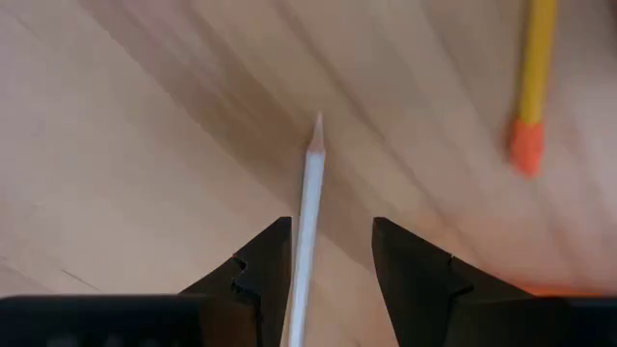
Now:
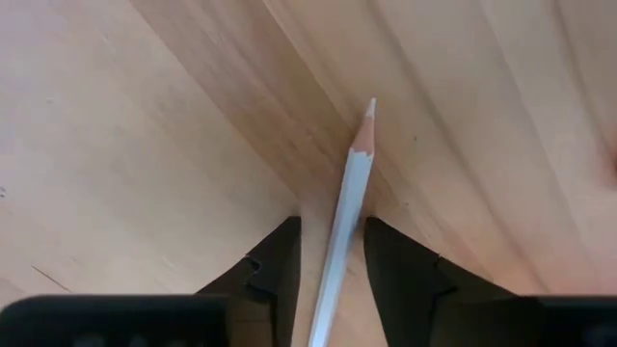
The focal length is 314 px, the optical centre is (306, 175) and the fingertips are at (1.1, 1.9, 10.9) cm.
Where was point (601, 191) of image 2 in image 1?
[501, 166]
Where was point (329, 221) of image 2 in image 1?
[297, 206]
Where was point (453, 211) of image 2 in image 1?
[388, 189]
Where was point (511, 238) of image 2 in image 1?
[438, 209]
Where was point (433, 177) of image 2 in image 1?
[369, 163]
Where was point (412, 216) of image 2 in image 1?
[357, 194]
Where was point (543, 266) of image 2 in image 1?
[467, 230]
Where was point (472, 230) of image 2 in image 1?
[406, 203]
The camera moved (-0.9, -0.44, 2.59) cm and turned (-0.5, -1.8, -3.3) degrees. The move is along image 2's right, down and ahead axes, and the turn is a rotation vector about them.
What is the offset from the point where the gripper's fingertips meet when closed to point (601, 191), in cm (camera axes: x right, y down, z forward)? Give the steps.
In image 1: (501, 166)
Lens distortion: small
Corrected for the turn = (501, 166) rotated by (0.5, 1.8, 3.3) degrees = (515, 175)
Parallax in x = 515 − 601 = -86 px
Pixels from centre = 515 − 306 = 209 px
Depth = (focal length × move right − pixels from centre × move ahead) / parallax = (314 × (-0.9) − 209 × 2.59) / (-86) = (-282.6 − 541.31) / (-86) = -823.91 / (-86) = 9.6 cm
Right of the camera = (x − centre x) × depth / focal length = (601 − 306) × 9.6 / 314 = 9.0 cm
Down from the camera = (y − centre y) × depth / focal length = (191 − 175) × 9.6 / 314 = 0.5 cm
From the fingertips = (right, down, depth) − fingertips = (9.0, 0.5, 9.6) − (1.1, 1.9, 10.9) = (7.9, -1.4, -1.3) cm
Between the fingers? no
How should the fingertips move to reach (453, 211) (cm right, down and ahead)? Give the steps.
In image 1: (388, 189)
Lens distortion: small
Corrected for the turn = (388, 189) rotated by (0.5, 1.8, 3.3) degrees = (398, 191)
Parallax in x = 398 − 453 = -55 px
Pixels from centre = 398 − 306 = 92 px
Depth = (focal length × move right − pixels from centre × move ahead) / parallax = (314 × (-0.9) − 92 × 2.59) / (-55) = (-282.6 − 238.28) / (-55) = -520.88 / (-55) = 9.5 cm
Right of the camera = (x − centre x) × depth / focal length = (453 − 306) × 9.5 / 314 = 4.4 cm
Down from the camera = (y − centre y) × depth / focal length = (211 − 175) × 9.5 / 314 = 1.1 cm
From the fingertips = (right, down, depth) − fingertips = (4.4, 1.1, 9.5) − (1.1, 1.9, 10.9) = (3.3, -0.8, -1.4) cm
Between the fingers? maybe
